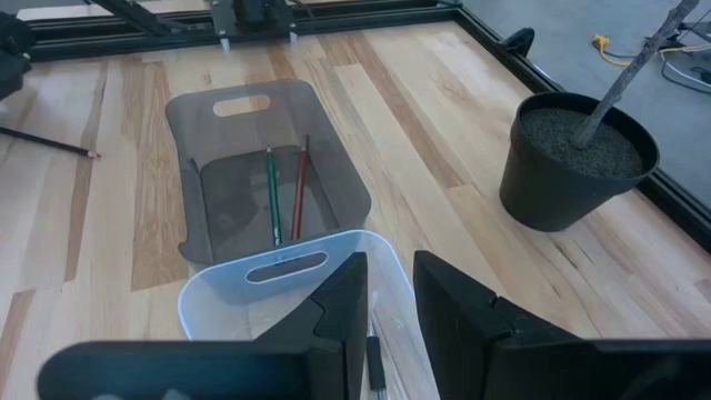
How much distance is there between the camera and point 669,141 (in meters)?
1.946

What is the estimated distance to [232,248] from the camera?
332 millimetres

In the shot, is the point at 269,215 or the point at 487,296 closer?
the point at 487,296

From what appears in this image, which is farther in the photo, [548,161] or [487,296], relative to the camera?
[548,161]

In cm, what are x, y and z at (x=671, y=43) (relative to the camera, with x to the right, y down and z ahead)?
(226.0, -113.2, 256.6)

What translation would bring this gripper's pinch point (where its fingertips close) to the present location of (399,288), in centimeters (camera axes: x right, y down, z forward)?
(1.9, 4.1, 13.8)

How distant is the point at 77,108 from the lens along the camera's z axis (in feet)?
1.466

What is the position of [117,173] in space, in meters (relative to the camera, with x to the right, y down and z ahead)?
(-0.255, -0.030, 0.382)

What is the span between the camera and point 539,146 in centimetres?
32.8

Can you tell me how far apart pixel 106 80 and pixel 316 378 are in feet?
1.932

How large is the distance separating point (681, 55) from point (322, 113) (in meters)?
3.322

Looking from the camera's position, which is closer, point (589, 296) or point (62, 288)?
point (62, 288)

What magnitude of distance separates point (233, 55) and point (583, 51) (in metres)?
2.790

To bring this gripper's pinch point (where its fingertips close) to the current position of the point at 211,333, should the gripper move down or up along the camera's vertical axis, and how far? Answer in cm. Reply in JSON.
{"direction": "down", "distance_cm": 7.8}

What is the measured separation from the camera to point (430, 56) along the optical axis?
586 millimetres

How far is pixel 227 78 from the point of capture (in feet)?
1.671

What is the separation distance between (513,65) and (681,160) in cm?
192.4

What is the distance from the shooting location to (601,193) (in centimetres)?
30.0

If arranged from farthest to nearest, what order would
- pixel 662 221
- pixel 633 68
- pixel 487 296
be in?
1. pixel 662 221
2. pixel 633 68
3. pixel 487 296

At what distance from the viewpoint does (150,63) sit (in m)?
0.521

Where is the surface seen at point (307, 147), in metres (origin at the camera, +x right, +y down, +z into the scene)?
(-0.056, -0.062, 0.414)

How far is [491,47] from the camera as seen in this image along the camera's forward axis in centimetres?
60.3

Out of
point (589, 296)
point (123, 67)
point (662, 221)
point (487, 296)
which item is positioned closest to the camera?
point (487, 296)

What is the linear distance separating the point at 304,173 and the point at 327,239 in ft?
0.527

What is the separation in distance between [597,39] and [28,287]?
3318 mm

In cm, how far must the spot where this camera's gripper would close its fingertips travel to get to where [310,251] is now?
15.2

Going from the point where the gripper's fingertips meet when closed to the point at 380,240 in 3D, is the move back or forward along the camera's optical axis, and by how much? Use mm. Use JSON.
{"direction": "forward", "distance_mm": 144}
